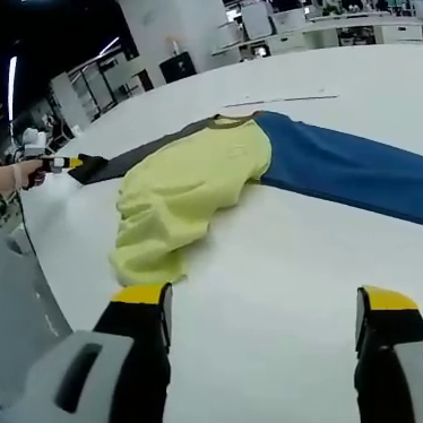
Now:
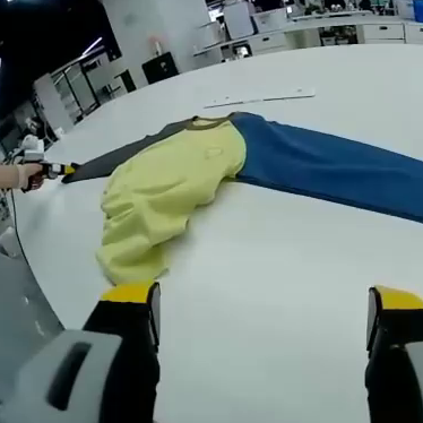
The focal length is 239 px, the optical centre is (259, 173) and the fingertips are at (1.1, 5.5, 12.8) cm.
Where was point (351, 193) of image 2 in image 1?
[382, 200]
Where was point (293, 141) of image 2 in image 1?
[321, 143]
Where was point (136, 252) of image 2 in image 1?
[152, 256]
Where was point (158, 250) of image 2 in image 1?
[177, 255]
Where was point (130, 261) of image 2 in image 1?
[146, 266]
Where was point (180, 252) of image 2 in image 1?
[200, 257]
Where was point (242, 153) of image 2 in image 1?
[268, 154]
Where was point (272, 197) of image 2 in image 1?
[298, 202]
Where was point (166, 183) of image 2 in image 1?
[187, 184]
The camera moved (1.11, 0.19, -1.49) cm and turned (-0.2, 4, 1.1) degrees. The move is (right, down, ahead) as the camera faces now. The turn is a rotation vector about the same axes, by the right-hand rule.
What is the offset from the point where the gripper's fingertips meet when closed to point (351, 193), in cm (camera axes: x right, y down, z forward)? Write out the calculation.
In image 1: (382, 200)
Lens distortion: too large to triangulate
Depth by eye ~ 24.4 cm
Right of the camera ~ 9.9 cm
Down from the camera ~ 2.2 cm
From the fingertips = (right, down, depth) - fingertips = (9.9, 2.2, 24.4) - (1.1, 5.5, 12.8) = (8.8, -3.3, 11.6) cm
If I closed now, would that point be between the fingertips? no
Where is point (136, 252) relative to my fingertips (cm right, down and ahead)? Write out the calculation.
In image 1: (152, 256)
Lens distortion: too large to triangulate
Depth by eye ~ 22.6 cm
Right of the camera ~ -13.5 cm
Down from the camera ~ 8.6 cm
From the fingertips = (right, down, depth) - fingertips = (-13.5, 8.6, 22.6) - (1.1, 5.5, 12.8) = (-14.6, 3.1, 9.8) cm
If I closed now, would that point be between the fingertips? no
